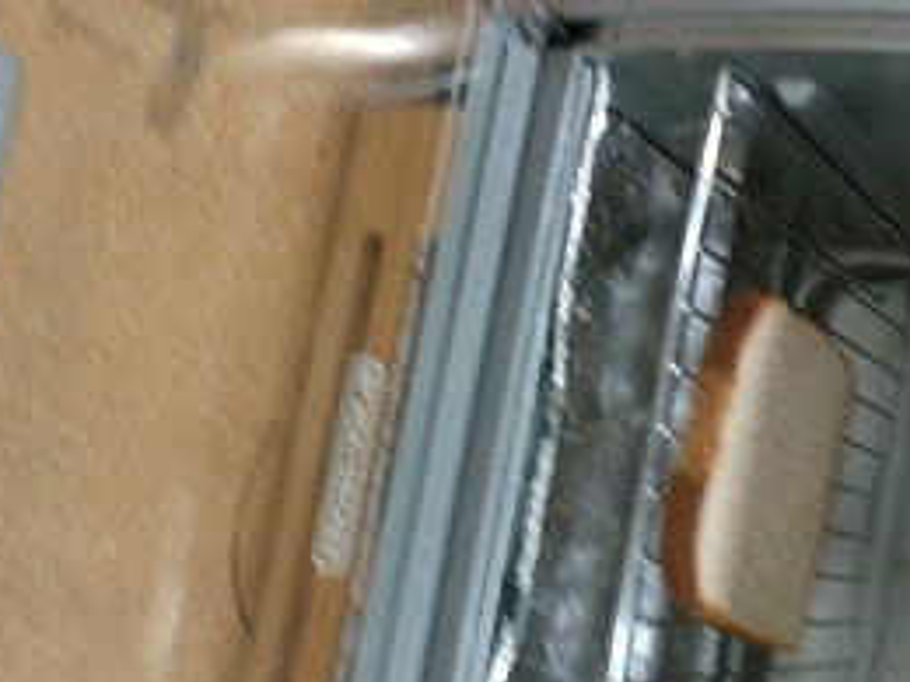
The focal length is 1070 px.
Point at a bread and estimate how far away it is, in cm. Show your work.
Location: (750, 498)
Endpoints: (722, 631), (789, 306)
Apparent size = √((789 - 722)² + (631 - 306)²) = 332 px
True size ≈ 10.2 cm
Distance from the camera = focal length × true size / apparent size = 1070 × 10.2 / 332 = 32.9 cm
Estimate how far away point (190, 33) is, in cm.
31.8
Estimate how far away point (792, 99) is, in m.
0.332
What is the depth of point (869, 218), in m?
0.439
